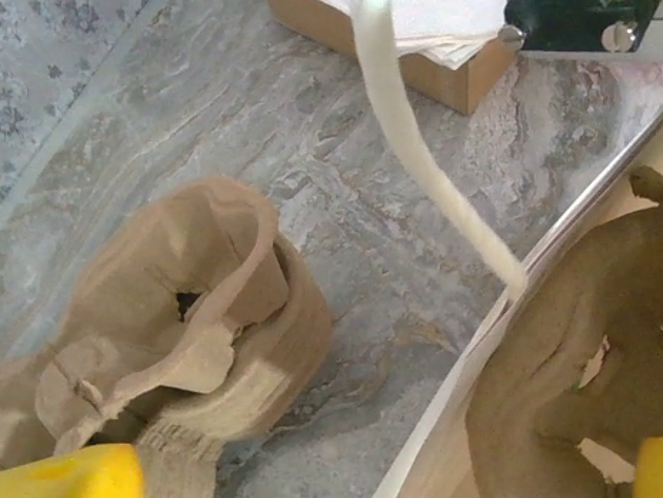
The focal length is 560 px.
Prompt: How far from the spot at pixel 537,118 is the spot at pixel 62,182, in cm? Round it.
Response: 39

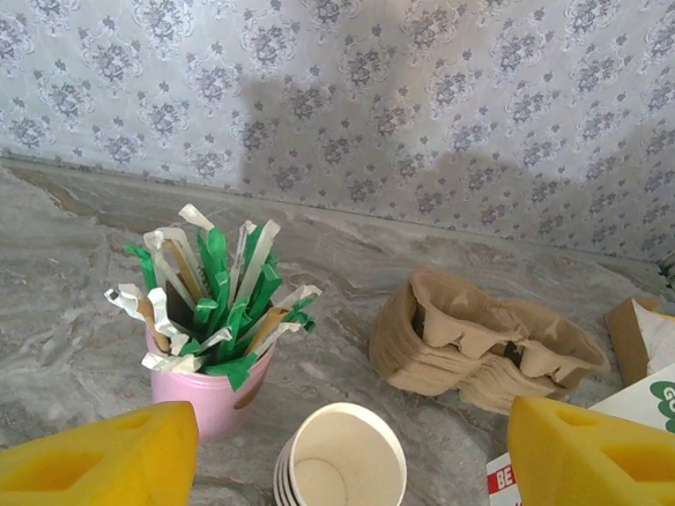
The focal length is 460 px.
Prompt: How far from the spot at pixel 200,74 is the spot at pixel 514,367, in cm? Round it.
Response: 49

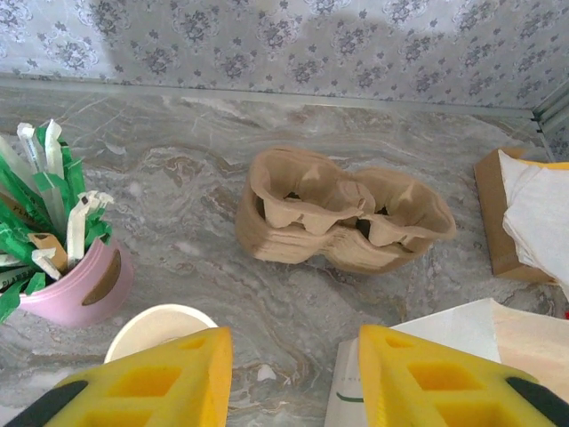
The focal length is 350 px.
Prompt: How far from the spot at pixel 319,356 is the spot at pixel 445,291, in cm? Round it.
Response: 21

